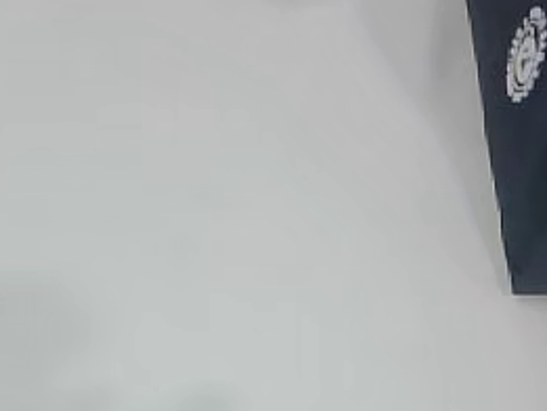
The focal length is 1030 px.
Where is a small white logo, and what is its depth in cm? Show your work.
Position in the image: (533, 36)
Endpoints: (517, 102), (536, 7)
Apparent size = sqrt((536 - 517)**2 + (102 - 7)**2) = 97 px
Actual size ~ 3.8 cm
Depth = focal length * actual size / apparent size = 1030 * 3.8 / 97 = 40.4 cm
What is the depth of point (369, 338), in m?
0.434
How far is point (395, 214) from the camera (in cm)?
47.1
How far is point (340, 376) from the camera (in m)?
0.425
